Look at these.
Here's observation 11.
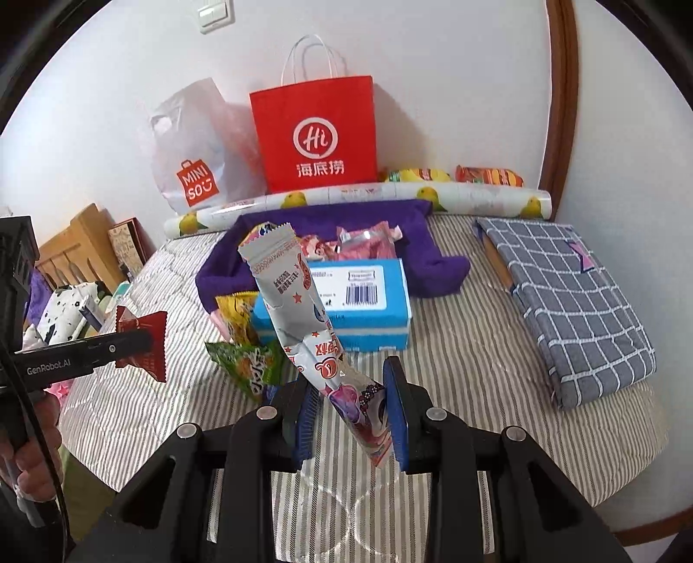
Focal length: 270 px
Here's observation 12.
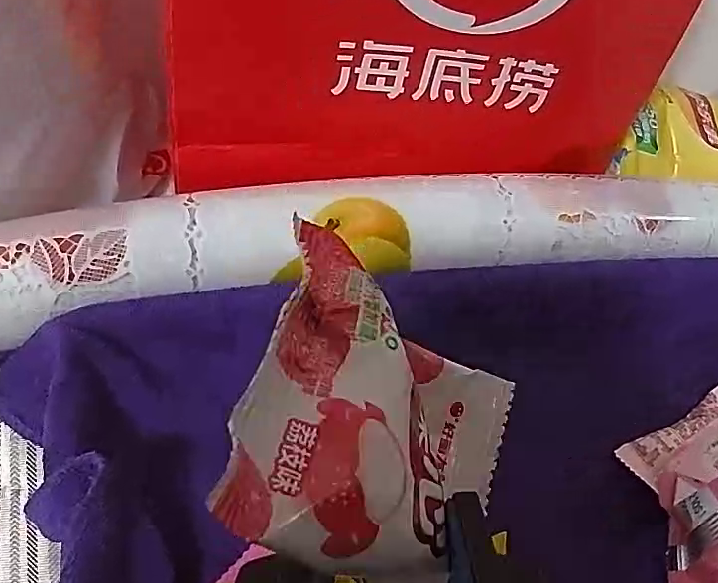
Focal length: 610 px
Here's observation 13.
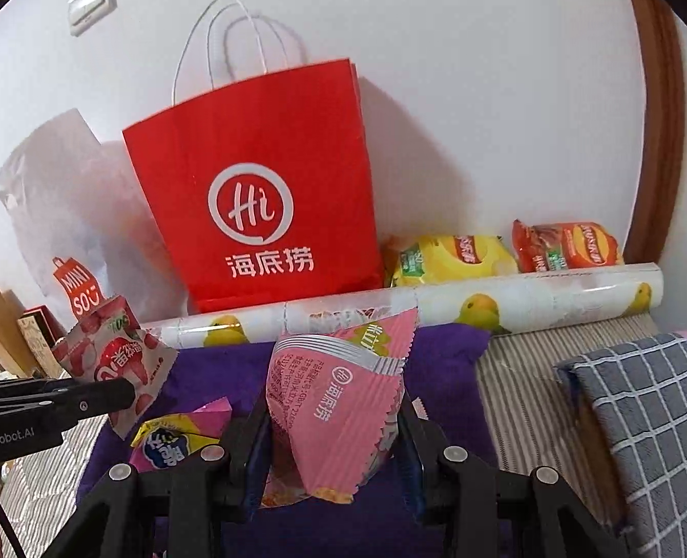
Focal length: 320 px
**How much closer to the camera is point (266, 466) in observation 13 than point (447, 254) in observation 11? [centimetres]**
32.0 centimetres.

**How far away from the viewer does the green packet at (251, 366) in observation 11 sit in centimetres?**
About 23.2 centimetres.

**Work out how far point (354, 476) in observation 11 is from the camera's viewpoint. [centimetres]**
About 18.6 centimetres.

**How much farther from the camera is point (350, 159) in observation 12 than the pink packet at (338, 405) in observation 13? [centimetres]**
18.8 centimetres.

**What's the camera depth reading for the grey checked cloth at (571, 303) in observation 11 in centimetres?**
About 26.6 centimetres.

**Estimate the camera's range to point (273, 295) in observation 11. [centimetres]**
About 8.6 centimetres.

